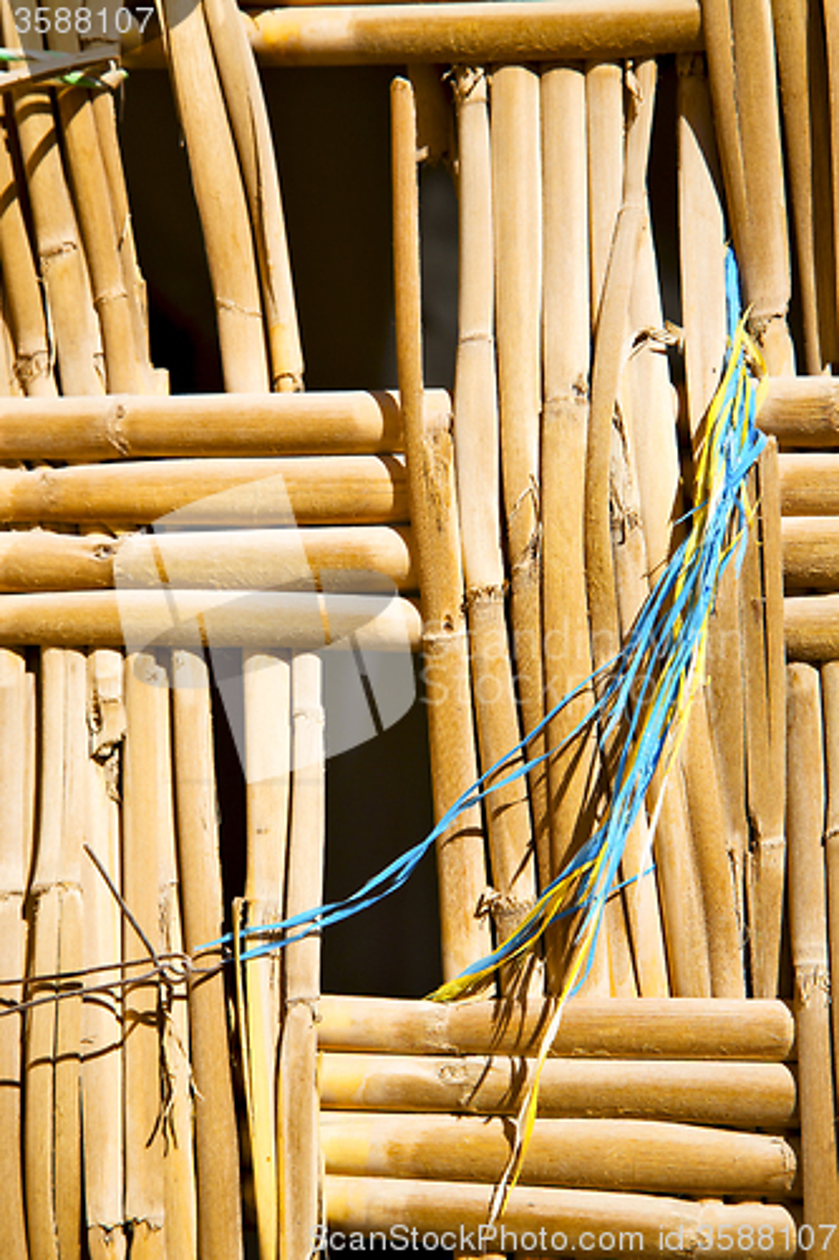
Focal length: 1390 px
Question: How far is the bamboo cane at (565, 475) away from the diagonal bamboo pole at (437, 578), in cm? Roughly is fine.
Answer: 7

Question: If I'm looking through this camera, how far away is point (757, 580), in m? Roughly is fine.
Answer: 0.57

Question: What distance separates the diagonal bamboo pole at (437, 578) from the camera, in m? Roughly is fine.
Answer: 0.58

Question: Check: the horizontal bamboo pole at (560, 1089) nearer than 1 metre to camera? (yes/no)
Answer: Yes.

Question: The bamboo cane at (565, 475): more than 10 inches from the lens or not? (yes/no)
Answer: Yes.

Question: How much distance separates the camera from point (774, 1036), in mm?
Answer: 559

